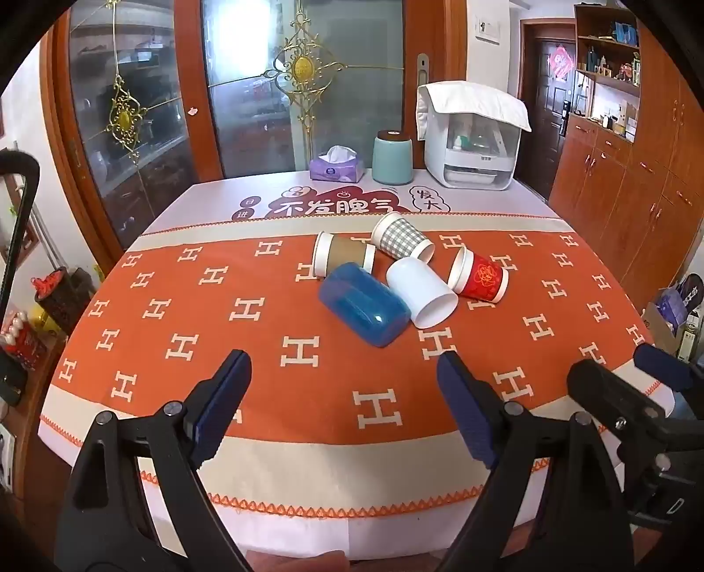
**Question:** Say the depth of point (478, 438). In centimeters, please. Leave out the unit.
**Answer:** 7

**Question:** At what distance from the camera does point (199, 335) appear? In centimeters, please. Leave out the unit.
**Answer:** 34

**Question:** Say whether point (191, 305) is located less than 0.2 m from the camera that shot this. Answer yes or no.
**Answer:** no

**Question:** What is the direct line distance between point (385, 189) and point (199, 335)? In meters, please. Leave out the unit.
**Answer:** 0.55

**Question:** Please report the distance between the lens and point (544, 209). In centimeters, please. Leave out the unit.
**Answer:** 61

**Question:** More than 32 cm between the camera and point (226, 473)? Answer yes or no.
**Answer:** no

